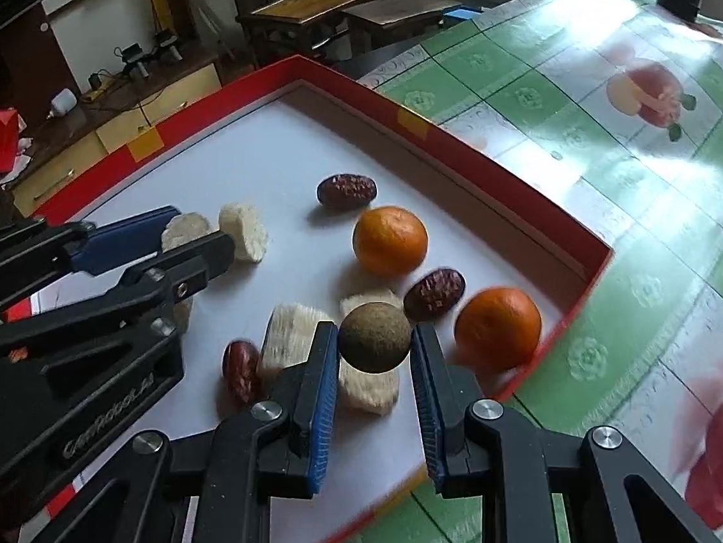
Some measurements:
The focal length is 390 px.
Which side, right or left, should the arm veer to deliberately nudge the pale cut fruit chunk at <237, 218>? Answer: left
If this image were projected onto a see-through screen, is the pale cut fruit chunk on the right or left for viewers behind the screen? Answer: right
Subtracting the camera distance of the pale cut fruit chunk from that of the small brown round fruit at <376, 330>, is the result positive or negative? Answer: negative
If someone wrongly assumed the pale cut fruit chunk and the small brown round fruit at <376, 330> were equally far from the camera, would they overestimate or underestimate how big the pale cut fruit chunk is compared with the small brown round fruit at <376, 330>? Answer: underestimate
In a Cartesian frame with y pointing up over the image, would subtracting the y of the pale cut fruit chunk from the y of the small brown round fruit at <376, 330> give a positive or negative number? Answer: negative
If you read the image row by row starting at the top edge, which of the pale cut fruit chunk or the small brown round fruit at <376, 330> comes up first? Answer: the pale cut fruit chunk
